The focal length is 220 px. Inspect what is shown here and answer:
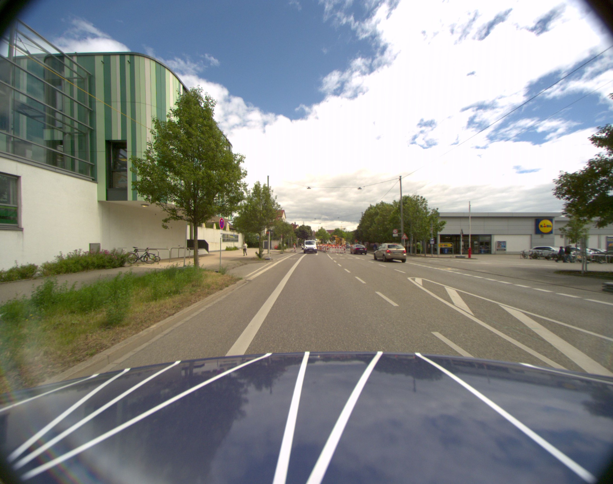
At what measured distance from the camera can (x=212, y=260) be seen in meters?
18.2

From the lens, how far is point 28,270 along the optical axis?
25.1ft

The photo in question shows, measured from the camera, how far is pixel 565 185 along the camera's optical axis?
488 inches

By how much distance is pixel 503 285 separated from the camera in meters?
8.60

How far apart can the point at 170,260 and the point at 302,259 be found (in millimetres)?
11067

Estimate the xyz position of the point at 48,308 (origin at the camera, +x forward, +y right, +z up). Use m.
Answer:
(4.44, -5.35, -1.32)

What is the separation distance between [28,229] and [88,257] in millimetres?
2109

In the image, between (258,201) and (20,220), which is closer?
(20,220)

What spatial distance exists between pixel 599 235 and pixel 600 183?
40792mm

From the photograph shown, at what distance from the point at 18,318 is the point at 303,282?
7.19 m

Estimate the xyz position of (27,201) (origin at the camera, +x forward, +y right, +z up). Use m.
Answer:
(8.68, -11.30, 1.74)

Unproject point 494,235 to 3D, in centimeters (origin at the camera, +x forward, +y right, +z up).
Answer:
(3534, 3071, 149)

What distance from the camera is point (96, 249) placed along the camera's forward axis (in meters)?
11.4

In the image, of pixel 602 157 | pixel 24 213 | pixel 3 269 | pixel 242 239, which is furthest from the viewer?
pixel 242 239

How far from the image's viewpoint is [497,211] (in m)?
34.4

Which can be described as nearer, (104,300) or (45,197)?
(104,300)

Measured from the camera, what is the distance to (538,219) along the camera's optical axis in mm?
35038

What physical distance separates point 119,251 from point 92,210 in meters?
2.45

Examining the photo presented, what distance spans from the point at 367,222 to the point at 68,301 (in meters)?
43.4

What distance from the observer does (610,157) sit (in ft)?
38.7

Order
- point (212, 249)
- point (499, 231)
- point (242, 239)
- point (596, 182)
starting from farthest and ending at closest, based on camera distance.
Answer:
point (242, 239)
point (499, 231)
point (212, 249)
point (596, 182)

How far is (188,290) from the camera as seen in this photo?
276 inches

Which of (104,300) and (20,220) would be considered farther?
(20,220)
